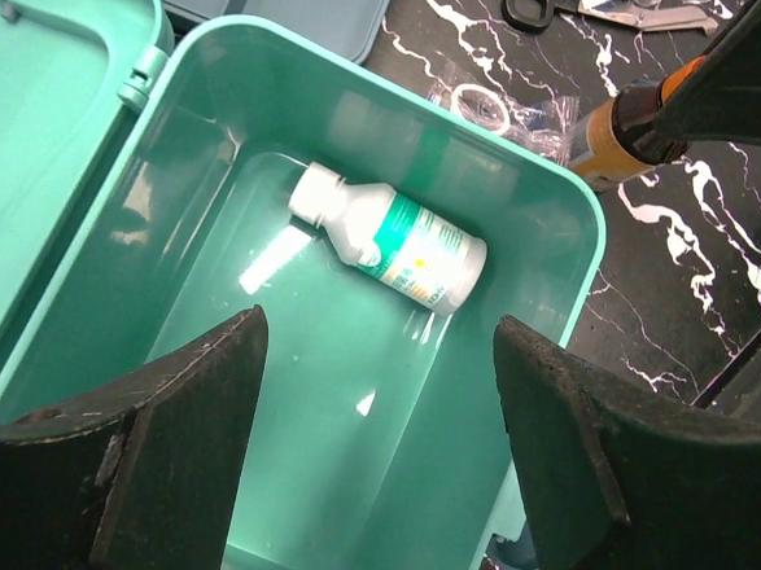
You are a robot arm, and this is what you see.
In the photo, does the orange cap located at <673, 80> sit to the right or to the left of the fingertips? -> Right.
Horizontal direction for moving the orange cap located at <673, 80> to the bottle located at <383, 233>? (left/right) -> Left.
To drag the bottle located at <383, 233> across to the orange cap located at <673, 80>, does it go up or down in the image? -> Up.
